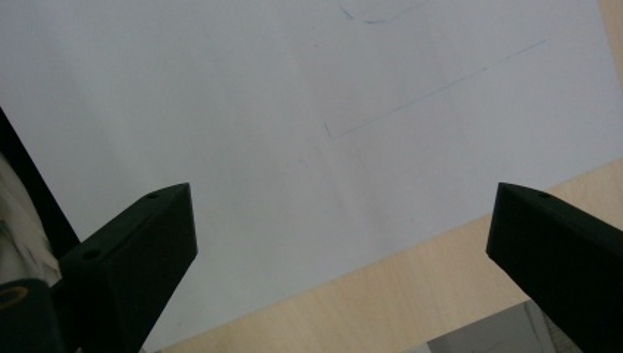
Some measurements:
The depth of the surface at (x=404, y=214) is 33 cm.
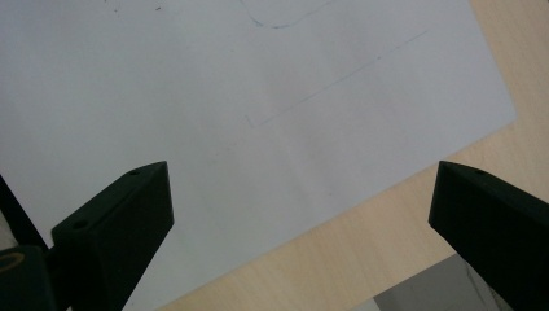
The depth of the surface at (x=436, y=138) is 33 cm.
